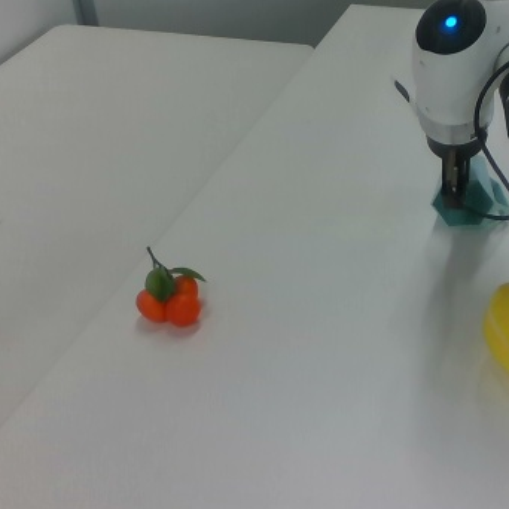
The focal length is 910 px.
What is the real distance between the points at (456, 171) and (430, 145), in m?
0.05
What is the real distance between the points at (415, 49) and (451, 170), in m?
0.23
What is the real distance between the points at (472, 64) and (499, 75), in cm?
5.2
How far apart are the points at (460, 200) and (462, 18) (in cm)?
28.5
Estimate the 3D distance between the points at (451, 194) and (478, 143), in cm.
7.3
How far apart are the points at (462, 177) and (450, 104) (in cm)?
20.0
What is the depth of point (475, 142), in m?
1.07
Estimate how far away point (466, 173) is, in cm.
114.0
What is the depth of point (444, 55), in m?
0.90
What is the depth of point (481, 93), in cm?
96.0
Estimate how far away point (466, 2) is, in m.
0.90
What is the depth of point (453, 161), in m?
1.10
